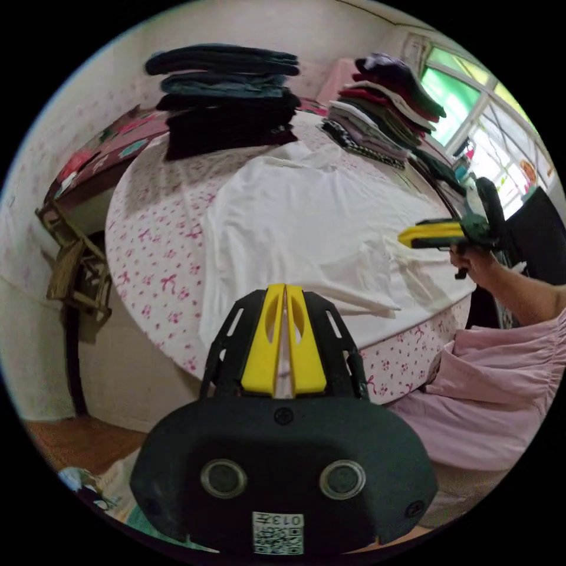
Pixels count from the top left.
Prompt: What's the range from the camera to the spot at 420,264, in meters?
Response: 0.366

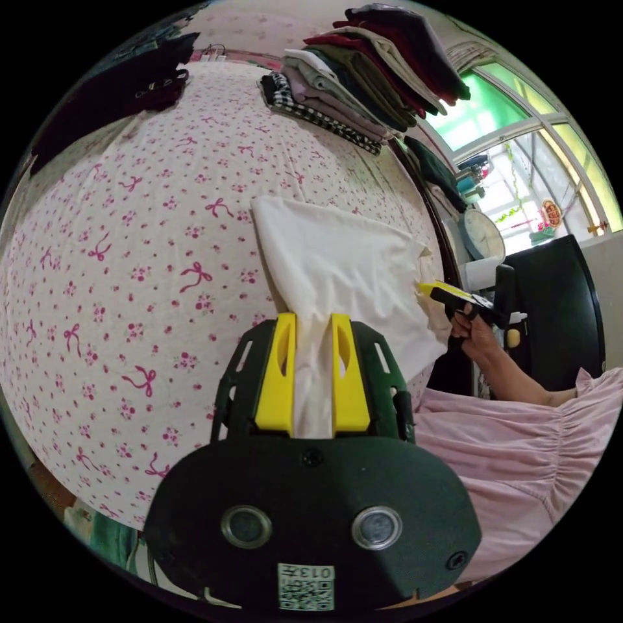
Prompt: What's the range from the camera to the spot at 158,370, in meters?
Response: 0.142

